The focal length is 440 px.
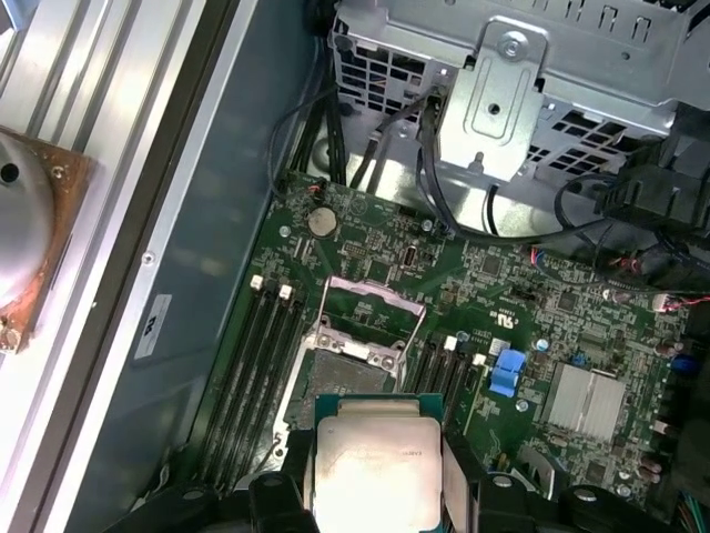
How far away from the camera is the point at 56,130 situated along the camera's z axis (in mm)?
344

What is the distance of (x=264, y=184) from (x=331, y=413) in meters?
0.185

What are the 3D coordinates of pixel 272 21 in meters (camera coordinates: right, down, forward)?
(-0.039, -0.122, 0.214)

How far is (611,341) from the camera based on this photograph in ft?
1.000

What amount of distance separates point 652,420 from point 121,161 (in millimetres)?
432

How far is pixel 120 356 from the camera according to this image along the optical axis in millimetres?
158

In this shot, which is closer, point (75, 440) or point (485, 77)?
point (75, 440)

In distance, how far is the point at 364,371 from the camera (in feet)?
0.987

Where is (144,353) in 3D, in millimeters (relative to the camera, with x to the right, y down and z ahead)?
(-94, 37, 198)

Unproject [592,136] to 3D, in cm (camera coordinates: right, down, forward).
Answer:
(14.4, -8.1, 26.1)

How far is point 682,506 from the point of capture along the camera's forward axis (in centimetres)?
27.4

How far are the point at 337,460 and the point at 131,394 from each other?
0.355ft

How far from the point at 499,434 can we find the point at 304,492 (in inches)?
8.66

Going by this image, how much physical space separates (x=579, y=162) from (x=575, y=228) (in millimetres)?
47

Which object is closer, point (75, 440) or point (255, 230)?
point (75, 440)

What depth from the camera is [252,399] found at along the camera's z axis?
0.988 ft

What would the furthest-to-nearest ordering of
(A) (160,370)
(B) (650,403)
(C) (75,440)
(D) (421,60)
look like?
(B) (650,403) > (D) (421,60) > (A) (160,370) > (C) (75,440)

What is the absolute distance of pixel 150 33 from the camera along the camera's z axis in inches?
13.74

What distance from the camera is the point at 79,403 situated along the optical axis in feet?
0.514

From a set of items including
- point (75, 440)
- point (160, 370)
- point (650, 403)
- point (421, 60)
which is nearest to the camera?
point (75, 440)

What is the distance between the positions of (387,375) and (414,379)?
18 mm

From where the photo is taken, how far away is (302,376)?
0.303 metres

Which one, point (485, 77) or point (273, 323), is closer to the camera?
point (485, 77)
